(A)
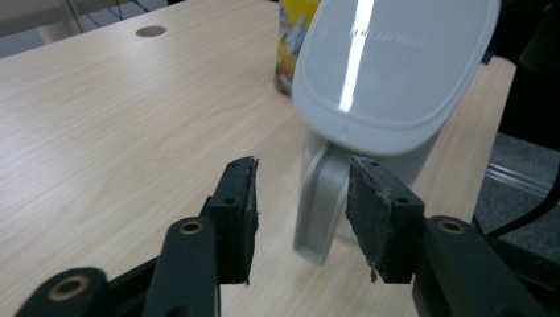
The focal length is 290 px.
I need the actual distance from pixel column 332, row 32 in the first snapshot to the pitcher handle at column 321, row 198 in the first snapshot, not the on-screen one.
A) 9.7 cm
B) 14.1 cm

A)

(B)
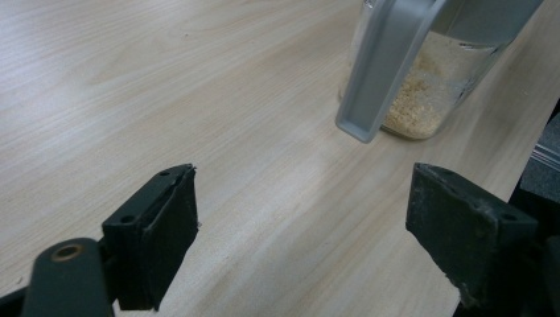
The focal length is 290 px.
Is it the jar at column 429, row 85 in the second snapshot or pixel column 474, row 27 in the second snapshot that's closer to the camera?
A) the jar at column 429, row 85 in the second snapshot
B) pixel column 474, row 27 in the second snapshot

B)

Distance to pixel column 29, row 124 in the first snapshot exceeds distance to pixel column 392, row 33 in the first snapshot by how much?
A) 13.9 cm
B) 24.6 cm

A)

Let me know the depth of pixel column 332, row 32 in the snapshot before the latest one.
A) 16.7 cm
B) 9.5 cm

A)

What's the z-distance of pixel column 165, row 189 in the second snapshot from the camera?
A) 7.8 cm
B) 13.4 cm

A)

